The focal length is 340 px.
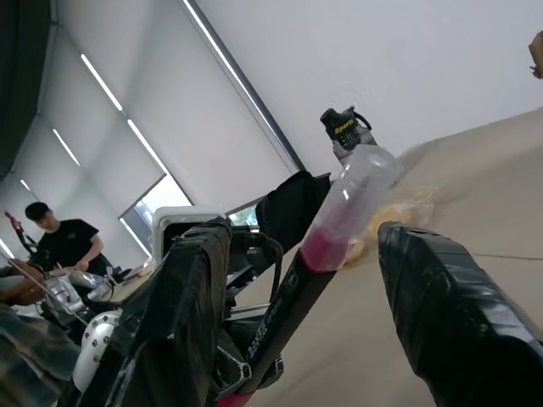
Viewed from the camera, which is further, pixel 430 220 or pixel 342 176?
pixel 430 220

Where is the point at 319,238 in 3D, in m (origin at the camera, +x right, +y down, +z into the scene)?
(0.017, 0.011, 0.108)

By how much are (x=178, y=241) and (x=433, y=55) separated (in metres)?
0.938

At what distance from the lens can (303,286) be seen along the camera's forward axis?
0.120 m

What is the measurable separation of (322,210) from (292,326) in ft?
0.193

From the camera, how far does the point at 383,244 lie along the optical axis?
0.330 feet

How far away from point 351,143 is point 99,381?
0.700m

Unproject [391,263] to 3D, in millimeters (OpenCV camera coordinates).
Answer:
(34, 16, 91)

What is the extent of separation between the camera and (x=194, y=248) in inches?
2.98

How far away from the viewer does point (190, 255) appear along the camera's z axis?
7.2cm

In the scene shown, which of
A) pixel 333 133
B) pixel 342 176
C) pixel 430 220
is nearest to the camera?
pixel 342 176

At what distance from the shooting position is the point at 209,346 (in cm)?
7.4

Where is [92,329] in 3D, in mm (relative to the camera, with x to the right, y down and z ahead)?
(-150, 109, 286)

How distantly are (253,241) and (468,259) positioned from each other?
0.584ft

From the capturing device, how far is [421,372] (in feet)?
0.242

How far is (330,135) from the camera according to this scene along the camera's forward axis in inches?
28.41

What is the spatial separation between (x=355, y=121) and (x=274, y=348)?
0.656 metres

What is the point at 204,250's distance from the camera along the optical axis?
0.077 meters

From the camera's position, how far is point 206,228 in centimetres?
9.9

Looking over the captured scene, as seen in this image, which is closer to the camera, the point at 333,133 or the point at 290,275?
the point at 290,275

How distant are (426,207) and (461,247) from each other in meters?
0.402

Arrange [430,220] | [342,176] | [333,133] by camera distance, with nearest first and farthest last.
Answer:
[342,176] → [430,220] → [333,133]
